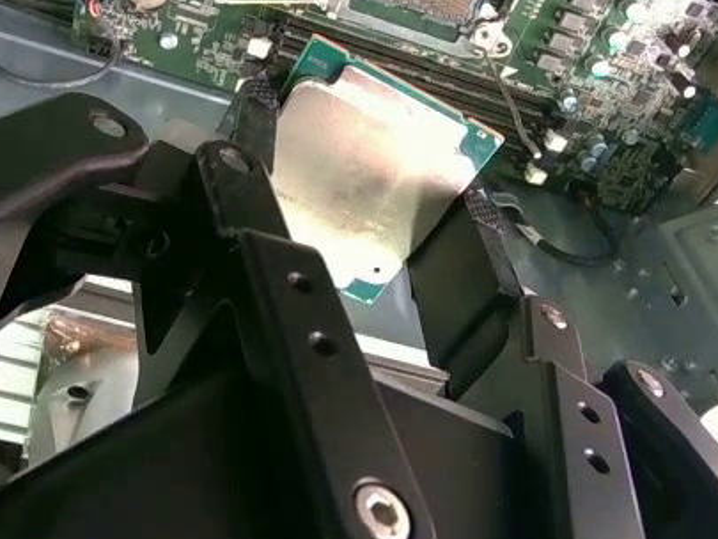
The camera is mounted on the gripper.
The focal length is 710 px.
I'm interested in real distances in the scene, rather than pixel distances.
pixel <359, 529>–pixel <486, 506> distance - 2.7 centimetres
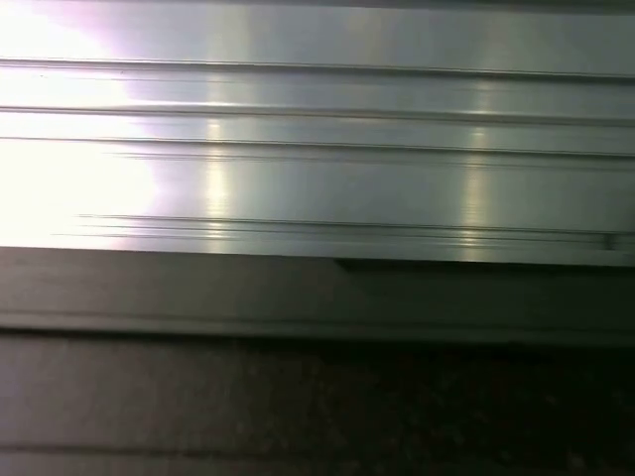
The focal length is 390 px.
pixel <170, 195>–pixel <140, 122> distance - 4.4 centimetres
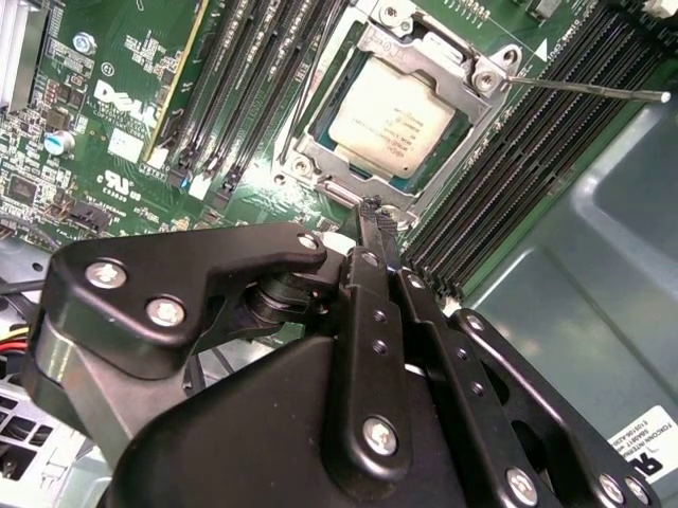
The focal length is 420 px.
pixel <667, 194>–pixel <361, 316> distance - 14.1 centimetres
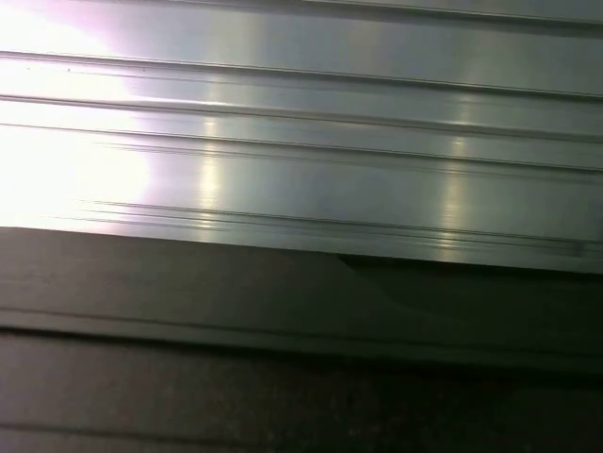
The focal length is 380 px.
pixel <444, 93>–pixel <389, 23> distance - 4.9 centimetres
